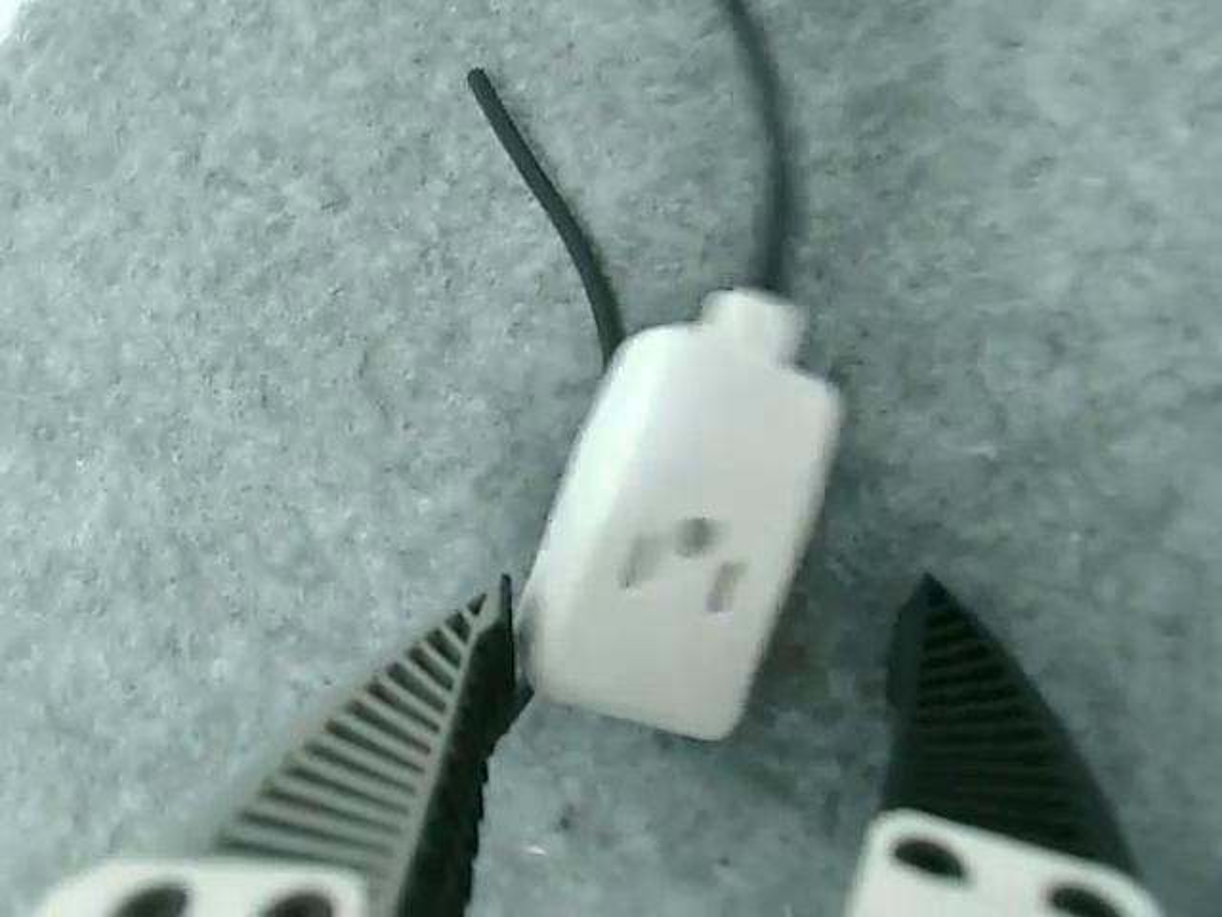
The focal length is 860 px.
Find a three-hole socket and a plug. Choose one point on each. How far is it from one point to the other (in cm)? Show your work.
Three-hole socket: pixel (694, 535), depth ≈ 10.7 cm
Plug: pixel (694, 482), depth ≈ 10.7 cm
Offset across the image ≈ 0.7 cm
Depth offset = 10.7 - 10.7 = 0.0 cm
Distance = √(offset across the image² + depth offset²) = √(0.7² + 0.0²) = 0.7 cm
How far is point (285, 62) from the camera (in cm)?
16.8
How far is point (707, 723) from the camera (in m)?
0.109
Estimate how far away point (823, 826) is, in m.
0.120
